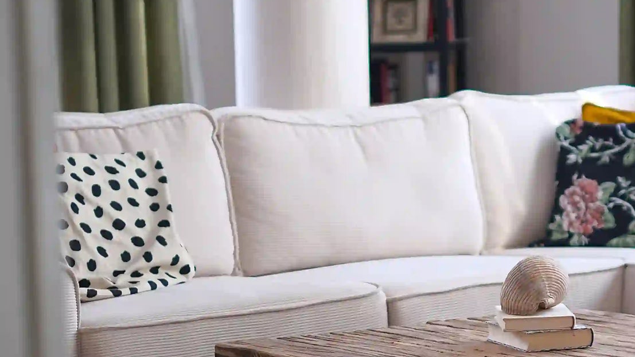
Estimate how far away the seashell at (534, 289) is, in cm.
334.2
